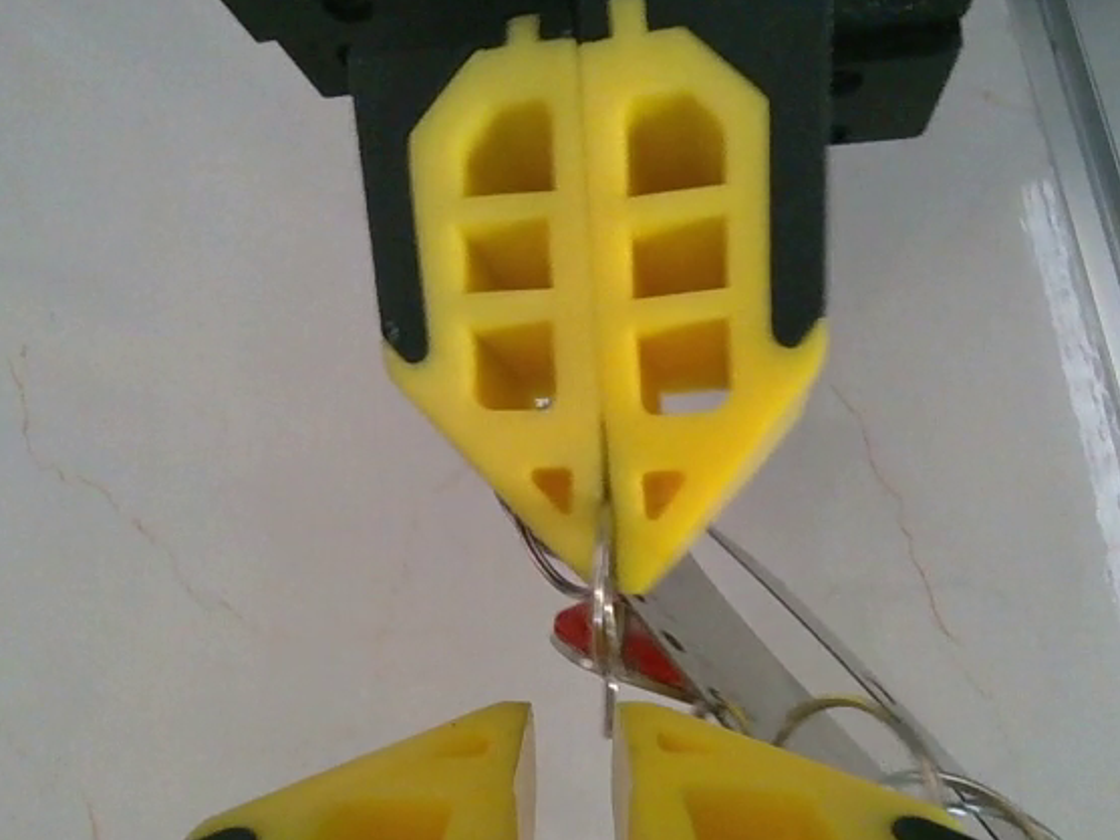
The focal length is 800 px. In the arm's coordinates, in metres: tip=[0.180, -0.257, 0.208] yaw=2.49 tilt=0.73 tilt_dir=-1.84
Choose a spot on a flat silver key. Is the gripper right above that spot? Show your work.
Flat silver key: at (762, 669)
Spot straight below the gripper: (757, 664)
Gap right in the picture ≈ 0.002 m
Gap up in the picture ≈ -0.001 m
Picture right, in the arm's axes = (cos(yaw), sin(yaw)) = (cos(2.49), sin(2.49)) = (-0.795, 0.606)
Picture up, in the arm's axes = (-sin(yaw), cos(yaw)) = (-0.606, -0.795)
Move = gap right · picture right + gap up · picture up = 0.002 · (-0.795, 0.606) + (-0.001) · (-0.606, -0.795) = (-0.001, 0.002) m
Target = tip + move = (0.180, -0.257) + (-0.001, 0.002) = (0.179, -0.255) m
Distance to move = √((-0.001)² + 0.002²) = 0.002 m
Lined up (within 0.02 m)? 0.002 < 0.02, so yes
